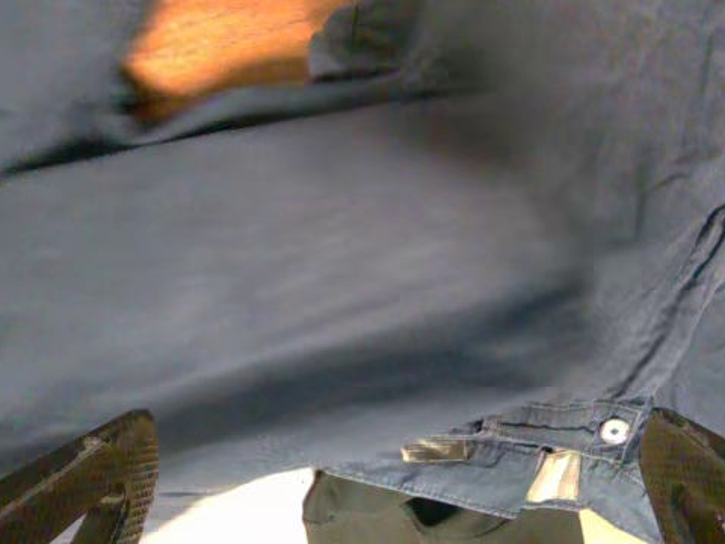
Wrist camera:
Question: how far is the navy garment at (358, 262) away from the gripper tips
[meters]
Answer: 0.18 m

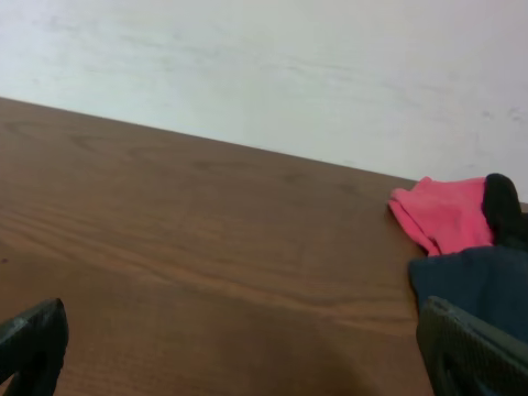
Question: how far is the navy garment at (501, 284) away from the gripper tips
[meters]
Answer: 0.33 m

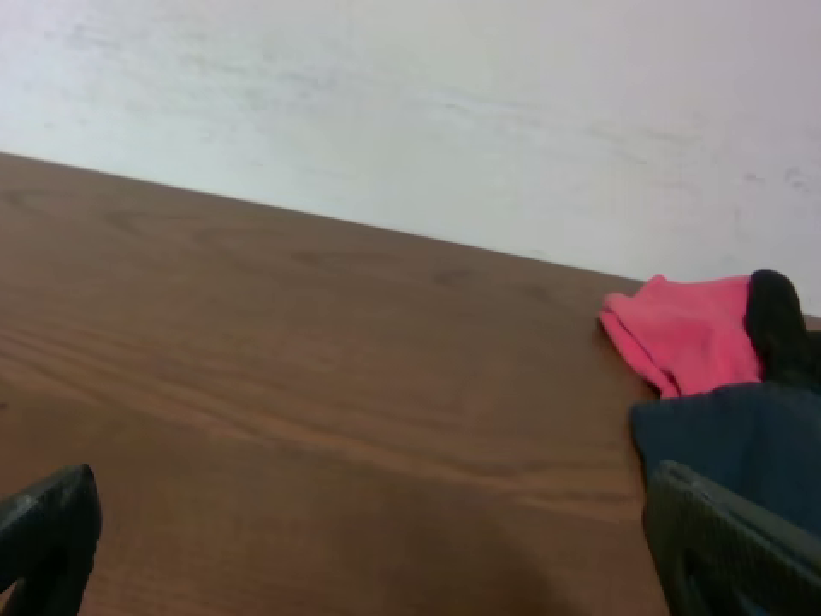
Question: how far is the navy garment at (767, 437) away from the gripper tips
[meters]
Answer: 0.33 m

